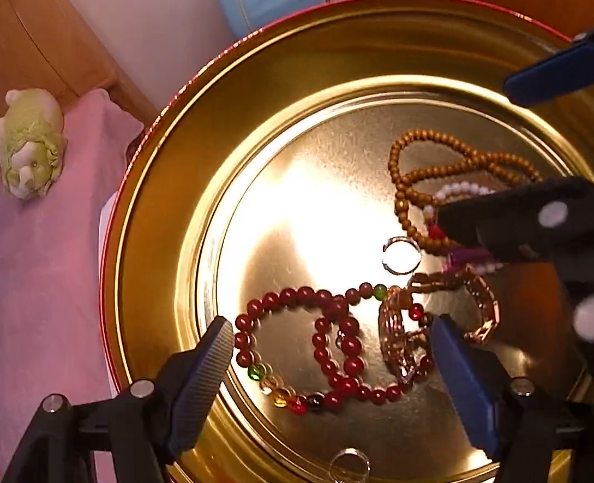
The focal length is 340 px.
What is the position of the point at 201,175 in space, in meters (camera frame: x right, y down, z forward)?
(-0.058, -0.039, 0.191)

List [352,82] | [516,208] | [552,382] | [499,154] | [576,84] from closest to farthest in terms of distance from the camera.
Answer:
[516,208]
[576,84]
[552,382]
[499,154]
[352,82]

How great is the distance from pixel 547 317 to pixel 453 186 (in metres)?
0.093

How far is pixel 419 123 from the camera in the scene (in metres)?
0.198

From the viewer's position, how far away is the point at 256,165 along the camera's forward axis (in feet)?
0.702

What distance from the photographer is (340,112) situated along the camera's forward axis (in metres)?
0.214

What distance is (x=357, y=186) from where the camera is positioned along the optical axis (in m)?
0.194

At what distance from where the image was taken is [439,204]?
0.567 feet

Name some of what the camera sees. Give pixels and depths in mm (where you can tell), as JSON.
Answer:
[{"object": "red bracelet", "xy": [313, 349]}, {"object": "brown necklace", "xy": [444, 174]}, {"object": "tin", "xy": [144, 228], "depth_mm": 154}, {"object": "gold pendant", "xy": [400, 338], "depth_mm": 155}]

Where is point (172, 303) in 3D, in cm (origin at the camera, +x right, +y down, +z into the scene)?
(-6.8, 3.3, 17.2)

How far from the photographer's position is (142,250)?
0.501ft

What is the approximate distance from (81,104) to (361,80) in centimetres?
89.6

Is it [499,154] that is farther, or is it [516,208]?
[499,154]

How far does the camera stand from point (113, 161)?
28.08 inches

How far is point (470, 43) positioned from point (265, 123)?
13.9 centimetres

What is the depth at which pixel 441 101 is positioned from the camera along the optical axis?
198 millimetres

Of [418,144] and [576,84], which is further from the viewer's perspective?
[418,144]

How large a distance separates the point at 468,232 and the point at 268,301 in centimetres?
11.3
